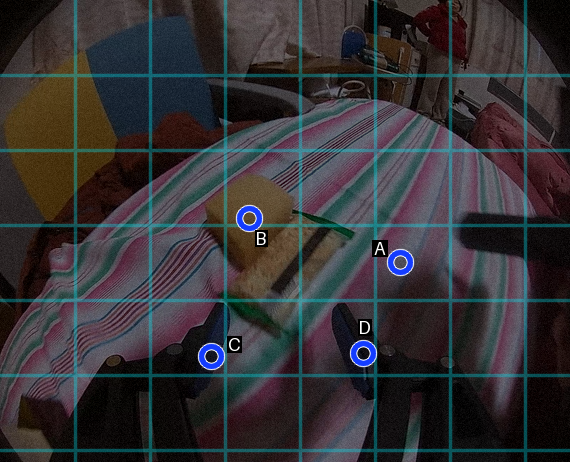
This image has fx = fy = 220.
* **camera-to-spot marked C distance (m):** 0.08
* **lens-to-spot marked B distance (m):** 0.17
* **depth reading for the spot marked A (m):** 0.18
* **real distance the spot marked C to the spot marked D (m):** 0.06
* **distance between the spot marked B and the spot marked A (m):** 0.14
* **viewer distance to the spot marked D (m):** 0.07
